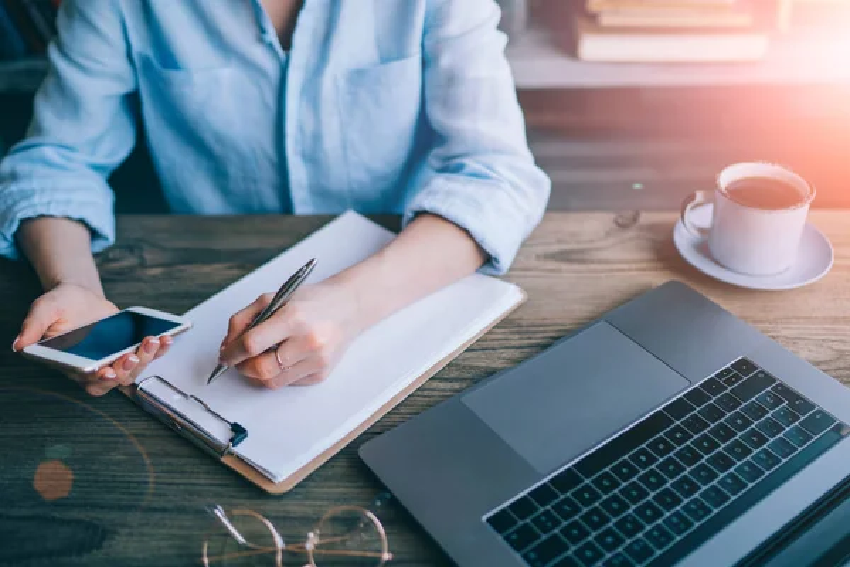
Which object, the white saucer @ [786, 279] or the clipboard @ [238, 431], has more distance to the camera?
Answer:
The white saucer is further.
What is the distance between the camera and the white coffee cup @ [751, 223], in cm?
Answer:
Somewhere near 99.5 cm.
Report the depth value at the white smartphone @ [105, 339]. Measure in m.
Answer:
Roughly 0.910 m.
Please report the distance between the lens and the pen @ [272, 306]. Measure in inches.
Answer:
Depth: 35.9 in.
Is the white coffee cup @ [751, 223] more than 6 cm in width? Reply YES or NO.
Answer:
YES.
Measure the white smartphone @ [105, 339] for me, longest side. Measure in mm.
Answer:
130 mm or so.
